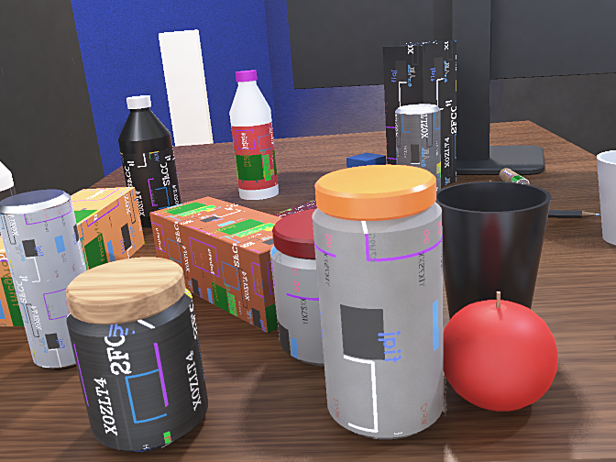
The z-distance from the camera to the jar located at <137, 353> is 0.344 meters.
The spot at pixel <42, 389> sits 0.447 meters from the camera.
In the real scene, the spot at pixel <144, 242> and the spot at pixel <214, 306> are separated by 0.223 meters, point to point.
The spot at pixel <214, 306> has a depth from the camera of 0.559 meters.
In this image, the depth of the spot at pixel <314, 342> is roughly 0.435 meters.
Of the spot at pixel <24, 138> and the spot at pixel <94, 313>, the one with the larger depth is the spot at pixel <24, 138>.
